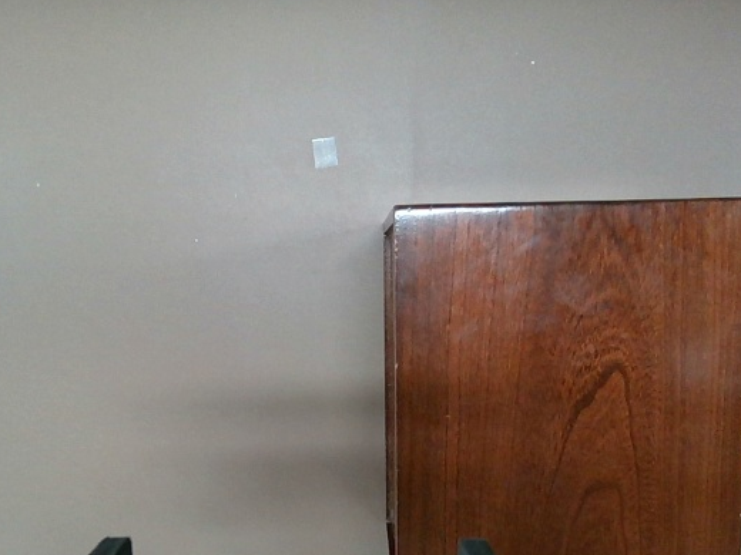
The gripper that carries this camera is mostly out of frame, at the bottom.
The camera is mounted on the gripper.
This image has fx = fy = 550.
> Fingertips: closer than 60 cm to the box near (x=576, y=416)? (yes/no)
Yes
